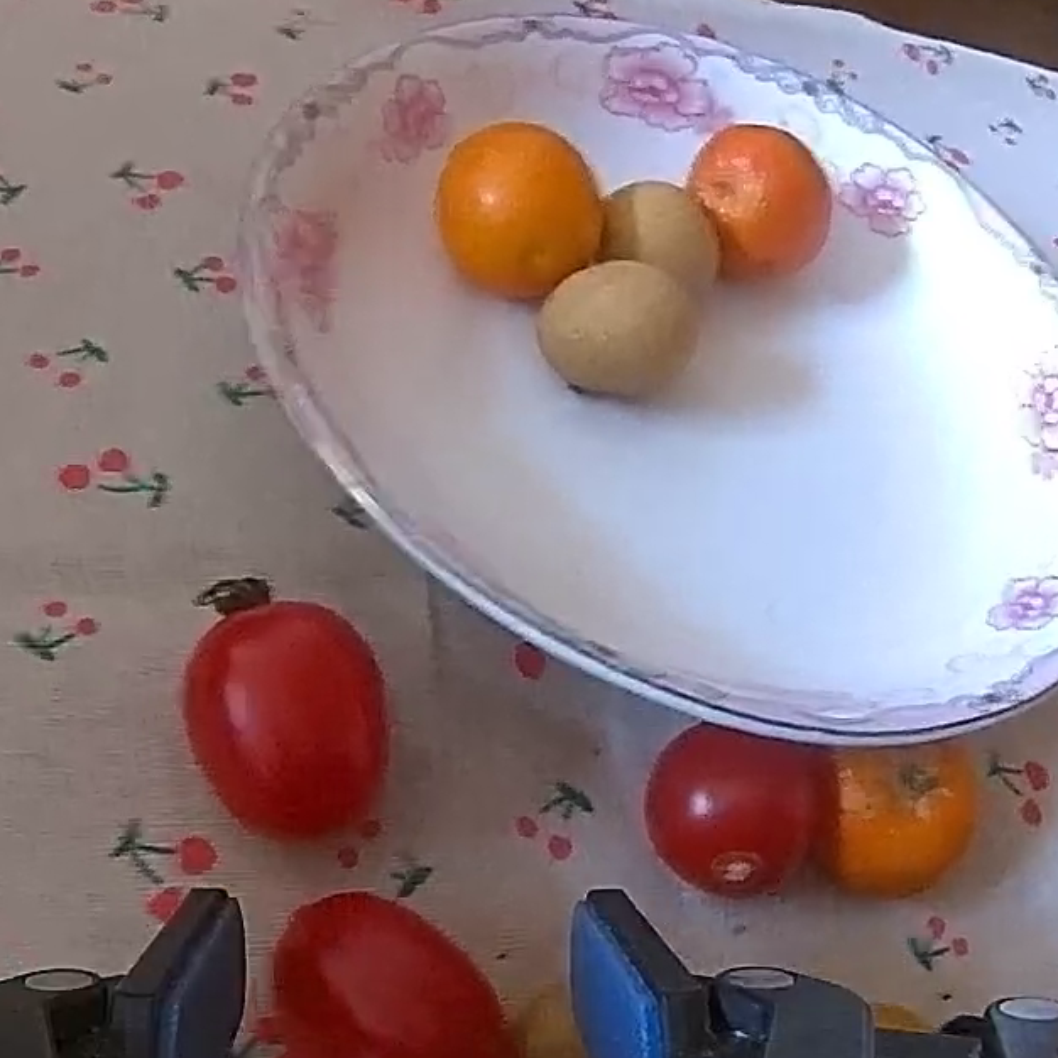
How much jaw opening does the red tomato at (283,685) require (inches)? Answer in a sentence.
The real-world width of the red tomato at (283,685) is close to 1.2 inches.
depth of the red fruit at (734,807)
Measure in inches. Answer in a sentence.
The red fruit at (734,807) is at a depth of 7.4 inches.
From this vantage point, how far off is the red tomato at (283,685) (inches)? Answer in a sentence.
In camera coordinates, the red tomato at (283,685) has a depth of 7.0 inches.
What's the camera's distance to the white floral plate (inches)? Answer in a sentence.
The depth of the white floral plate is 9.6 inches.
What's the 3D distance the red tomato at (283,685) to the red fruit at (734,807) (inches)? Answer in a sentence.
The segment joining the red tomato at (283,685) and the red fruit at (734,807) has a length of 2.8 inches.
